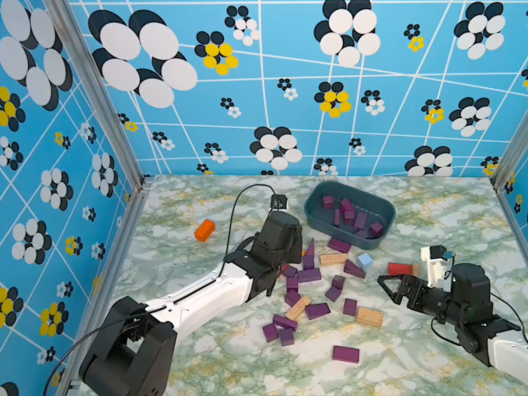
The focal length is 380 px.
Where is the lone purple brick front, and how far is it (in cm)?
(338, 353), 87.1 cm
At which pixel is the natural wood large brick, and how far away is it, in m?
(368, 317), 0.907 m
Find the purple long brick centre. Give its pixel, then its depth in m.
(316, 310), 0.943 m
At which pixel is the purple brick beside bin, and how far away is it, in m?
(333, 243), 1.060 m
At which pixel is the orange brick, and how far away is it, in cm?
(203, 232), 106.9 cm
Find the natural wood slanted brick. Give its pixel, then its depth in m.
(296, 311), 0.934 m
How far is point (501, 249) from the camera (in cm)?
105.8
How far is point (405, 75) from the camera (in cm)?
99.4
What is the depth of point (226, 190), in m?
1.207
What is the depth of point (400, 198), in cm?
118.1
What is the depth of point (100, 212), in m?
1.047
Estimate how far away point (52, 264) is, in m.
0.842
